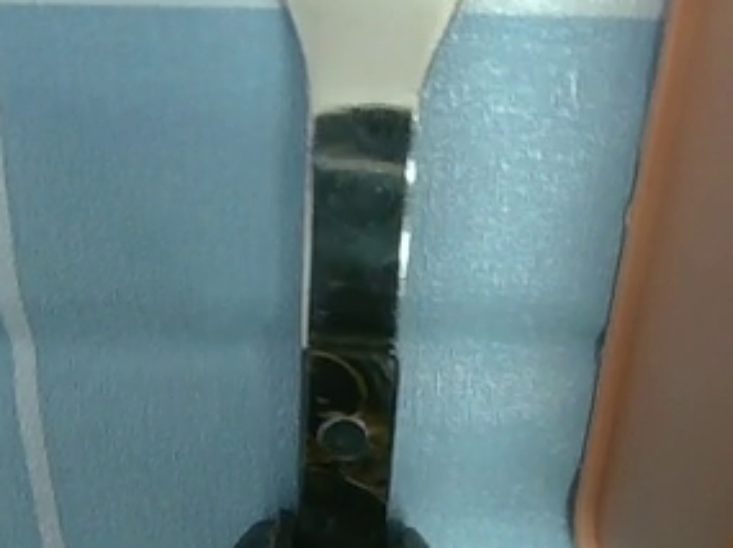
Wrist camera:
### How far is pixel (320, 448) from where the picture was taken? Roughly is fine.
127 mm.

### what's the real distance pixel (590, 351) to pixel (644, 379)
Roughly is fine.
8 mm.

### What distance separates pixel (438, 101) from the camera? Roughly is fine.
122 mm.

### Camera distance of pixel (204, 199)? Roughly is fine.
124 mm.

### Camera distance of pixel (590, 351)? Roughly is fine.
135 mm.

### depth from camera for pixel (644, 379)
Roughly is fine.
133 mm.

